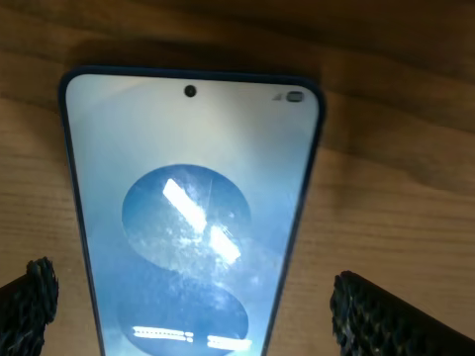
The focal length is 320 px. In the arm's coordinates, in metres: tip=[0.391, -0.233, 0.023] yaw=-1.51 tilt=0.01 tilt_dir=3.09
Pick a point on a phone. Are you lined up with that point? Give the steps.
Phone: pixel (192, 141)
Spot straight below the gripper: (190, 246)
Gap right in the image ~ 0.000 m
Gap up in the image ~ 0.039 m
Image right, in the arm's axes = (cos(yaw), sin(yaw)) = (cos(-1.51), sin(-1.51)) = (0.061, -0.998)
Image up, in the arm's axes = (-sin(yaw), cos(yaw)) = (0.998, 0.061)
Move = gap right * image right + gap up * image up = 0.000 * (0.061, -0.998) + 0.039 * (0.998, 0.061) = (0.039, 0.002) m
Target = tip + move = (0.391, -0.233) + (0.039, 0.002) = (0.430, -0.231) m
Length of the move = sqrt(0.039**2 + 0.002**2) = 0.039 m
Lined up (within 0.02 m)? 0.039 >= 0.02, so no
